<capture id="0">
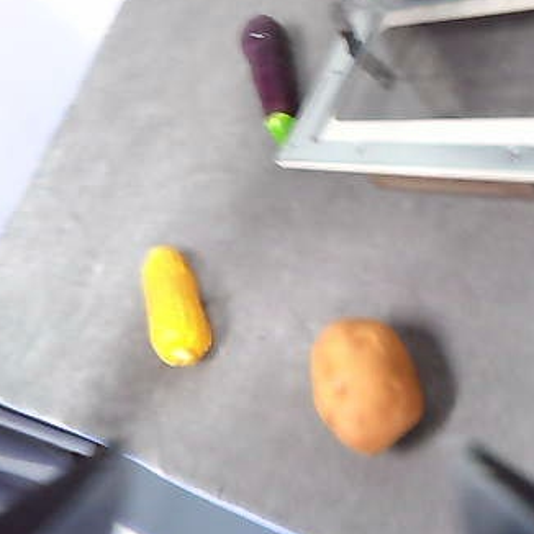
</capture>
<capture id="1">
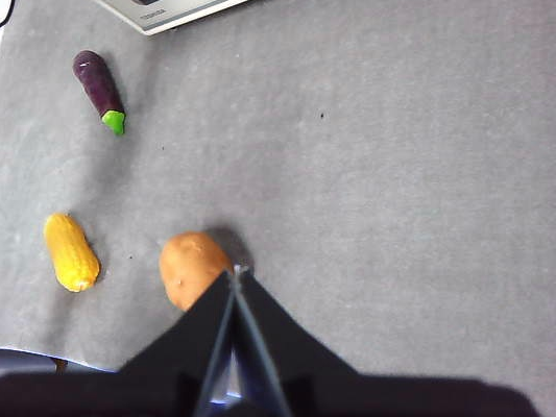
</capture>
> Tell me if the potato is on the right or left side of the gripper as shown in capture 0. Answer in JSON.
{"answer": "right"}
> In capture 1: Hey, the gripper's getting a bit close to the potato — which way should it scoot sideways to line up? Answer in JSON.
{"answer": "left"}
